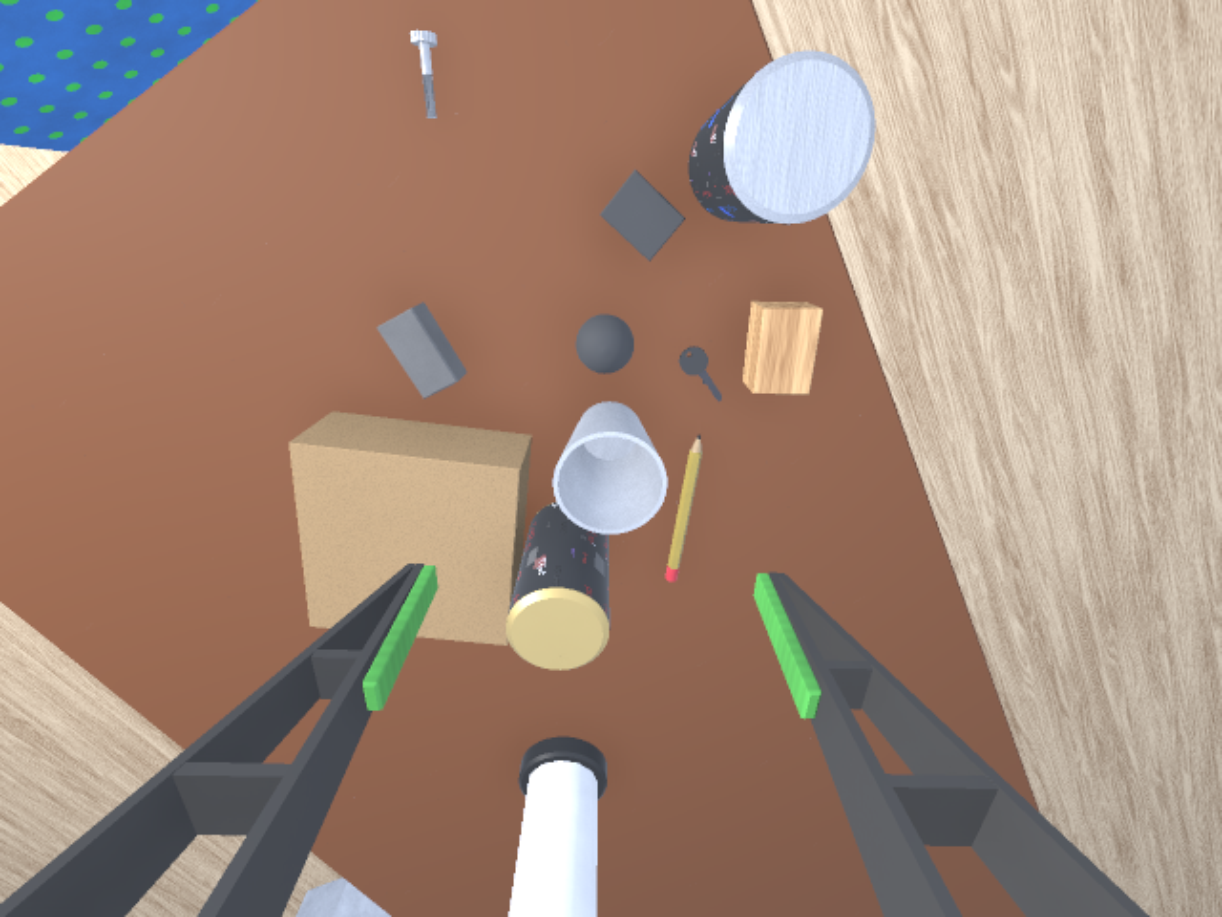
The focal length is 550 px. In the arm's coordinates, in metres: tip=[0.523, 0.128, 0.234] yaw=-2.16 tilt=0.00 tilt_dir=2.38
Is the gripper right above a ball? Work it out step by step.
Ball: pixel (604, 344)
Where the gripper would land: (604, 333)
Gap right in the image ~ 0.000 m
Gap up in the image ~ -0.007 m
Image right, in the arm's axes = (cos(yaw), sin(yaw)) = (cos(-2.16), sin(-2.16)) = (-0.556, -0.831)
Image up, in the arm's axes = (-sin(yaw), cos(yaw)) = (0.831, -0.556)
Move = gap right * image right + gap up * image up = 0.000 * (-0.556, -0.831) + (-0.007) * (0.831, -0.556) = (-0.006, 0.004) m
Goal = tip + move = (0.523, 0.128) + (-0.006, 0.004) = (0.517, 0.132) m
Length of the move = sqrt((-0.006)**2 + 0.004**2) = 0.007 m
Lined up (within 0.02 m)? 0.007 < 0.02, so yes
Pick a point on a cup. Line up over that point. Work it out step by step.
Cup: pixel (610, 472)
Where the gripper would land: (604, 333)
Gap right in the image ~ 0.008 m
Gap up in the image ~ -0.107 m
Image right, in the arm's axes = (cos(yaw), sin(yaw)) = (cos(-2.16), sin(-2.16)) = (-0.556, -0.831)
Image up, in the arm's axes = (-sin(yaw), cos(yaw)) = (0.831, -0.556)
Move = gap right * image right + gap up * image up = 0.008 * (-0.556, -0.831) + (-0.107) * (0.831, -0.556) = (-0.093, 0.053) m
Goal = tip + move = (0.523, 0.128) + (-0.093, 0.053) = (0.430, 0.181) m
Length of the move = sqrt((-0.093)**2 + 0.053**2) = 0.107 m
Lined up before moving (within 0.02 m)? 0.107 >= 0.02, so no
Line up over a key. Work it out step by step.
Key: pixel (697, 367)
Where the gripper would land: (604, 333)
Gap right in the image ~ 0.069 m
Gap up in the image ~ -0.030 m
Image right, in the arm's axes = (cos(yaw), sin(yaw)) = (cos(-2.16), sin(-2.16)) = (-0.556, -0.831)
Image up, in the arm's axes = (-sin(yaw), cos(yaw)) = (0.831, -0.556)
Move = gap right * image right + gap up * image up = 0.069 * (-0.556, -0.831) + (-0.030) * (0.831, -0.556) = (-0.063, -0.041) m
Goal = tip + move = (0.523, 0.128) + (-0.063, -0.041) = (0.460, 0.087) m
Length of the move = sqrt((-0.063)**2 + (-0.041)**2) = 0.075 m
Lined up before moving (within 0.02 m)? 0.075 >= 0.02, so no
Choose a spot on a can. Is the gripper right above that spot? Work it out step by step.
Can: pixel (785, 142)
Where the gripper would land: (604, 333)
Gap right in the image ~ 0.076 m
Gap up in the image ~ 0.100 m
Image right, in the arm's axes = (cos(yaw), sin(yaw)) = (cos(-2.16), sin(-2.16)) = (-0.556, -0.831)
Image up, in the arm's axes = (-sin(yaw), cos(yaw)) = (0.831, -0.556)
Move = gap right * image right + gap up * image up = 0.076 * (-0.556, -0.831) + 0.100 * (0.831, -0.556) = (0.041, -0.119) m
Goal = tip + move = (0.523, 0.128) + (0.041, -0.119) = (0.564, 0.009) m
Length of the move = sqrt(0.041**2 + (-0.119)**2) = 0.126 m
Lined up (within 0.02 m)? 0.126 >= 0.02, so no
